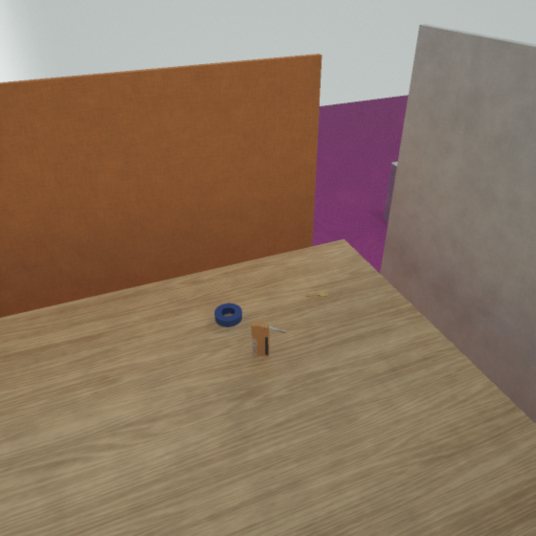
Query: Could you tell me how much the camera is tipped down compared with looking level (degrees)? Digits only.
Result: 35
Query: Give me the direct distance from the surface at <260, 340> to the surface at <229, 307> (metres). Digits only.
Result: 0.16
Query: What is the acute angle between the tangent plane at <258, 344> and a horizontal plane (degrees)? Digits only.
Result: 90
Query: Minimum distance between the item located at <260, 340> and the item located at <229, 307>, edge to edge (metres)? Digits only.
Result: 0.09
